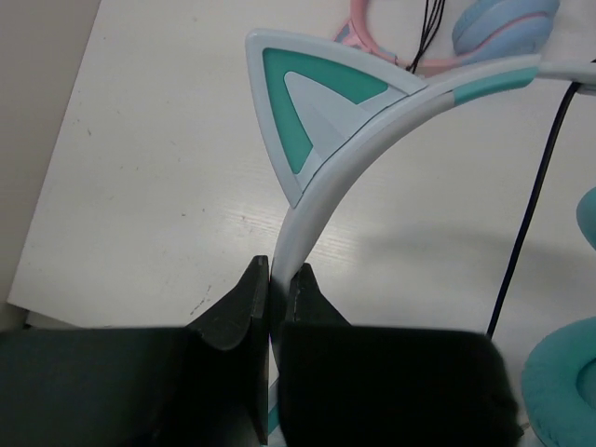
| Euclidean distance the teal cat ear at (307, 102) to the pale headband at (326, 185) | 1.0in |
| viewer distance to pixel (571, 434) | 5.7in |
| measured depth of the teal cat ear at (307, 102) | 4.2in |
| depth of pixel (429, 273) | 14.4in |
| the pale headband at (326, 185) camera depth | 4.4in |
| point-to-point distance pixel (492, 333)–pixel (12, 229) | 22.0in |
